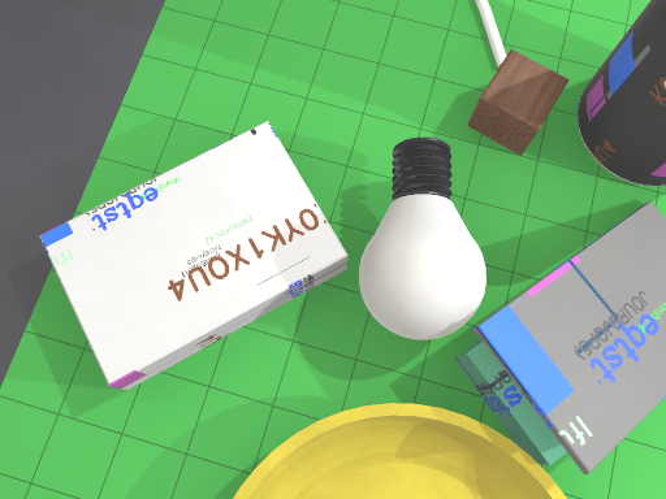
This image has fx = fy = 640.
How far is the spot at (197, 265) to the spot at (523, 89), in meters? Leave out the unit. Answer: 0.162
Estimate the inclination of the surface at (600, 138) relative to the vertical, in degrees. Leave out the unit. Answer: 0
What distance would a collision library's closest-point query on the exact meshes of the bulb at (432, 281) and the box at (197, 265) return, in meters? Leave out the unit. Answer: 0.006
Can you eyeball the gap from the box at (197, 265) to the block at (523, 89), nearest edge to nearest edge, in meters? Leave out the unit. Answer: 0.087
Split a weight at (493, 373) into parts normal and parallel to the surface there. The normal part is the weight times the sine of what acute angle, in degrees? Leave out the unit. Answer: 89
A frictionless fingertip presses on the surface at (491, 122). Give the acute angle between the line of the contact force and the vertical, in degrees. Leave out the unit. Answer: 90
